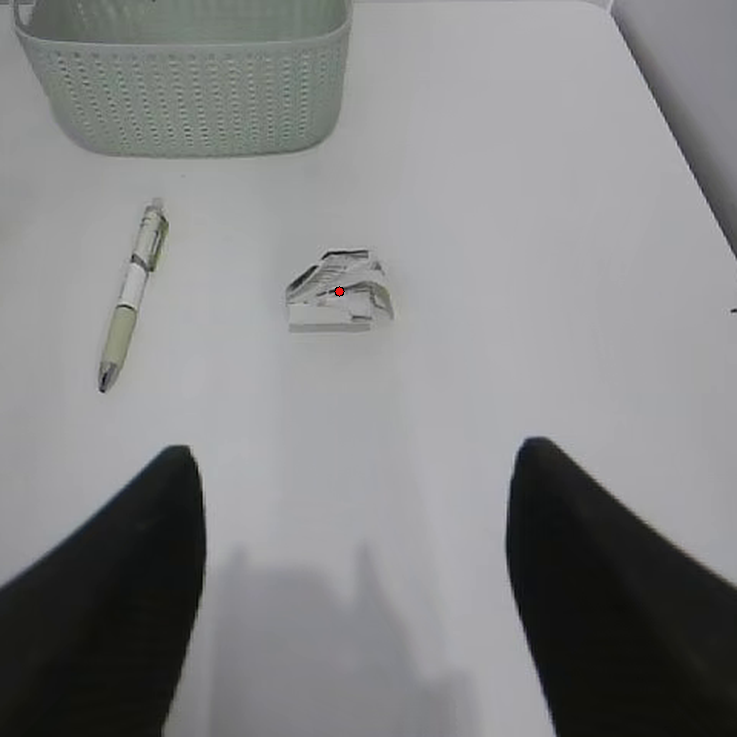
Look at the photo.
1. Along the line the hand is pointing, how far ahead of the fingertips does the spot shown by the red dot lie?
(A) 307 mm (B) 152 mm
(A)
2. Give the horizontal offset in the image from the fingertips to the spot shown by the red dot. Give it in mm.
7 mm left
